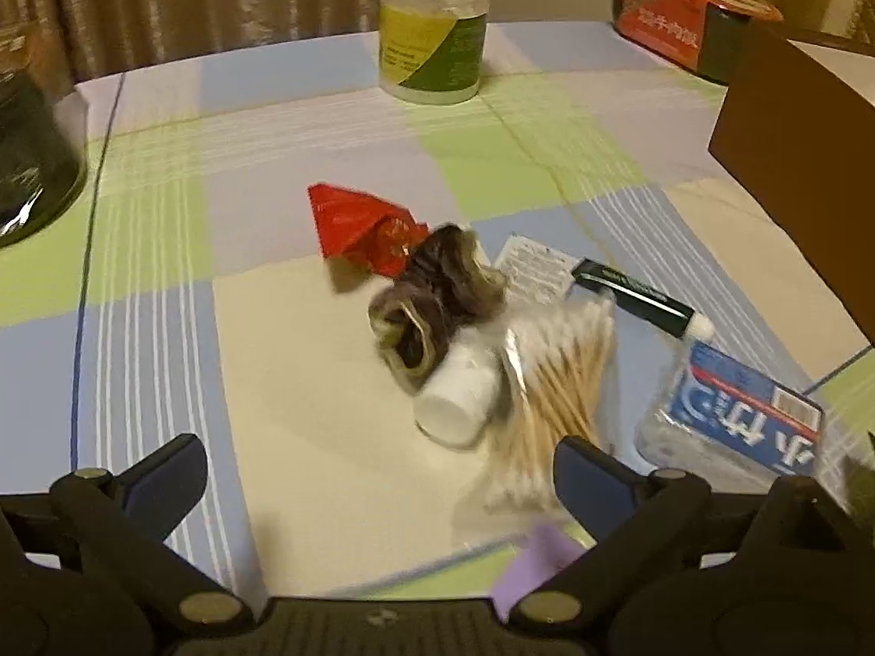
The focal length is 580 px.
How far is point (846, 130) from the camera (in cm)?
25.7
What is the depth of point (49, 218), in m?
0.314
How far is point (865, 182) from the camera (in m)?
0.252
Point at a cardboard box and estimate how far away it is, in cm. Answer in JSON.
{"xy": [841, 121], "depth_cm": 25.9}
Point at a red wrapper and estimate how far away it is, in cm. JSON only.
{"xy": [364, 230], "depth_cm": 26.9}
